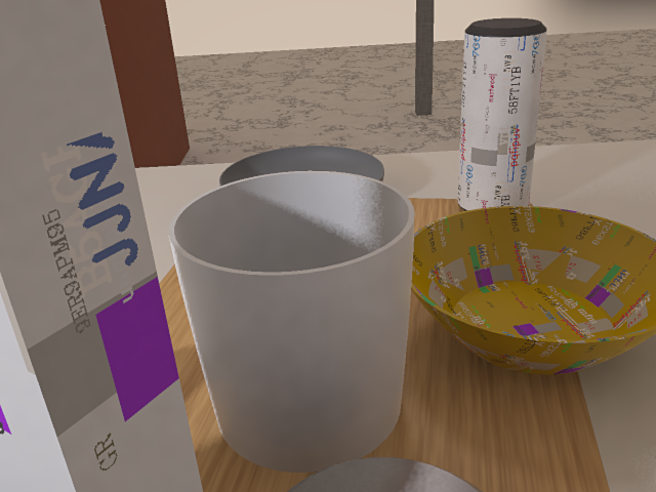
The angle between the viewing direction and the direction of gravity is 63 deg.
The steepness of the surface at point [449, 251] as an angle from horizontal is 54 deg.
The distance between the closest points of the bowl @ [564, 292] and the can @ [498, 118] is 62 mm.
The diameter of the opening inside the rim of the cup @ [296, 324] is 93 mm.
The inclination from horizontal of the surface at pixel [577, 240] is 56 deg.
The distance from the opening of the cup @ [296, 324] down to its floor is 94 mm.
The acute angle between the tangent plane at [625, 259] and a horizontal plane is 55 deg.
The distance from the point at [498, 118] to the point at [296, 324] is 264 mm.
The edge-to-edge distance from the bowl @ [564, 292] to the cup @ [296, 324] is 13 mm.
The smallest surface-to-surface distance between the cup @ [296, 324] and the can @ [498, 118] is 174 mm.
